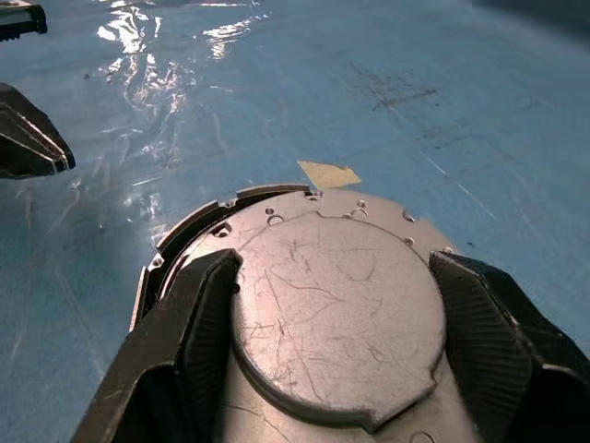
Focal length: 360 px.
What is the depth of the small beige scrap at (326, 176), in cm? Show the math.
Physical size ≈ 2.9 cm
Edge pixels: (306, 174), (360, 181)
Size in pixels = √((360 - 306)² + (181 - 174)²) = 54 px
Distance = focal length · physical size / size in pixels = 360 · 2.9 / 54 = 19.3 cm
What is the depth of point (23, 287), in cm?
15.6
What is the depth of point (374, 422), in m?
0.072
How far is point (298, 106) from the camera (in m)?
0.247
